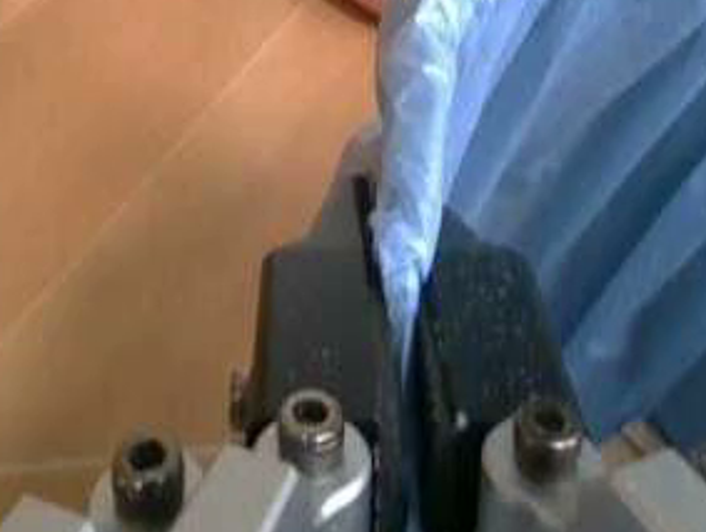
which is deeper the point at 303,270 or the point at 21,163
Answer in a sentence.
As for the point at 303,270 and the point at 21,163, the farther away is the point at 21,163.
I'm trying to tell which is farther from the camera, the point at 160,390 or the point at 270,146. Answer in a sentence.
Of the two, the point at 160,390 and the point at 270,146, the farther is the point at 270,146.
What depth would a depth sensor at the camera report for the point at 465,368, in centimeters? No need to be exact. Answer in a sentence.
The estimated depth of the point at 465,368 from the camera is 10 cm.
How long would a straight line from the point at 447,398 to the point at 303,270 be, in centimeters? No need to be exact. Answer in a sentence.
As the crow flies, the point at 447,398 to the point at 303,270 is 3 cm.
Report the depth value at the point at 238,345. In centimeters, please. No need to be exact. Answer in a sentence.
In camera coordinates, the point at 238,345 has a depth of 45 cm.
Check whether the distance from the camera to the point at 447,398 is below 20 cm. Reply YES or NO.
YES
